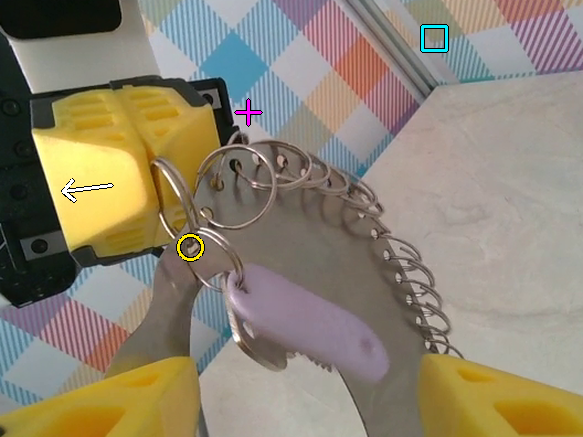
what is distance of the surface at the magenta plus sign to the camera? Approx. 0.772 m.
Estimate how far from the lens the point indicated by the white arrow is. Approx. 0.115 m.
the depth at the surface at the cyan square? Approx. 0.741 m.
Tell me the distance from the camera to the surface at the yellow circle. Approx. 0.110 m.
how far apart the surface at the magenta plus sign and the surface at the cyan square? Approx. 0.347 m.
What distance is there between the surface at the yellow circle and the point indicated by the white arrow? Approx. 0.038 m.
